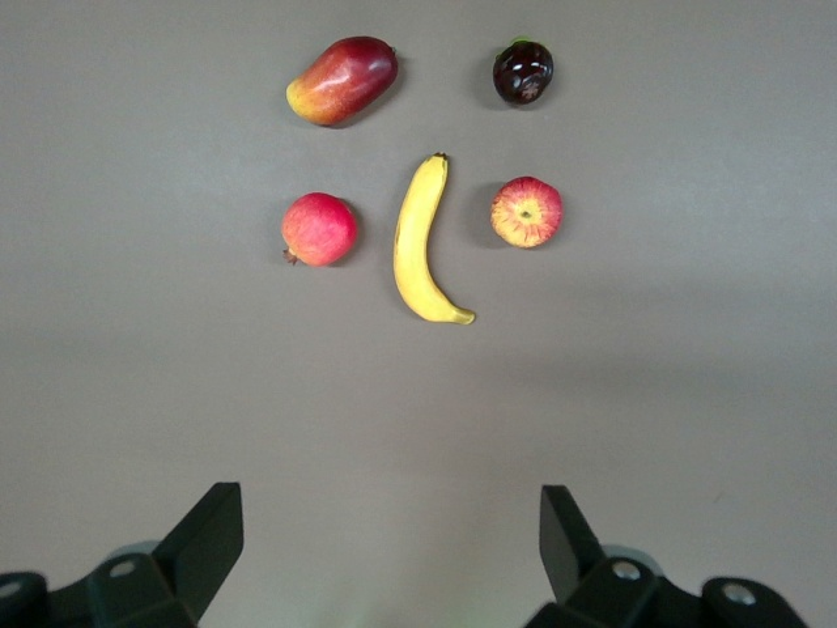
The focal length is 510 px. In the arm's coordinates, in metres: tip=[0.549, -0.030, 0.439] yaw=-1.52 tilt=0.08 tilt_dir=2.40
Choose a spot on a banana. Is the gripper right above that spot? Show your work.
Banana: pixel (420, 241)
Spot straight below the gripper: (434, 320)
Gap right in the picture ~ -0.014 m
Gap up in the picture ~ 0.090 m
Picture right, in the arm's axes = (cos(yaw), sin(yaw)) = (cos(-1.52), sin(-1.52)) = (0.051, -0.999)
Picture up, in the arm's axes = (-sin(yaw), cos(yaw)) = (0.999, 0.051)
Move = gap right * picture right + gap up * picture up = -0.014 * (0.051, -0.999) + 0.090 * (0.999, 0.051) = (0.089, 0.019) m
New position = tip + move = (0.549, -0.030) + (0.089, 0.019) = (0.638, -0.011) m
Distance to move = sqrt(0.089**2 + 0.019**2) = 0.091 m
Lined up (within 0.02 m)? 0.091 >= 0.02, so no
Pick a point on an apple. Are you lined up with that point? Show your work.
Apple: pixel (526, 213)
Spot straight below the gripper: (434, 320)
Gap right in the picture ~ 0.096 m
Gap up in the picture ~ 0.115 m
Picture right, in the arm's axes = (cos(yaw), sin(yaw)) = (cos(-1.52), sin(-1.52)) = (0.051, -0.999)
Picture up, in the arm's axes = (-sin(yaw), cos(yaw)) = (0.999, 0.051)
Move = gap right * picture right + gap up * picture up = 0.096 * (0.051, -0.999) + 0.115 * (0.999, 0.051) = (0.120, -0.090) m
New position = tip + move = (0.549, -0.030) + (0.120, -0.090) = (0.669, -0.120) m
Distance to move = sqrt(0.120**2 + (-0.090)**2) = 0.150 m
Lined up (within 0.02 m)? 0.150 >= 0.02, so no
